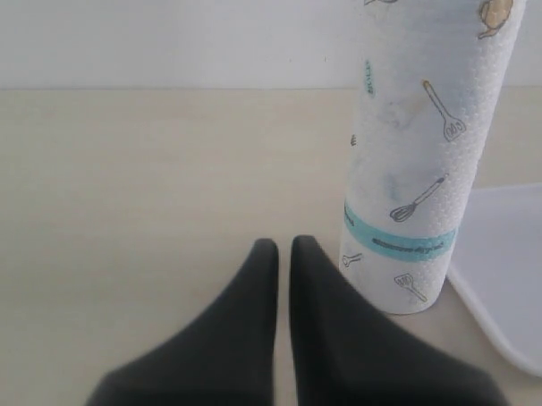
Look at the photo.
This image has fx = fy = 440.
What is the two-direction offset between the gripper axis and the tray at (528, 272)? The sideways and vertical offset from the gripper's axis to the tray at (528, 272) is 19.6 centimeters right and 13.2 centimeters down.
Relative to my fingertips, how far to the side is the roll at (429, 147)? The left/right gap between the gripper fingers and the roll at (429, 147) measures 8.0 centimeters right.
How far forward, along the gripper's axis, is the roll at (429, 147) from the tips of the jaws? The approach depth from the fingertips to the roll at (429, 147) is about 13.6 centimeters.
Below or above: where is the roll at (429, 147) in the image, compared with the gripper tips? In the image, the roll at (429, 147) is above the gripper tips.
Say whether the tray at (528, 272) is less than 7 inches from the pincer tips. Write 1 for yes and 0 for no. 0
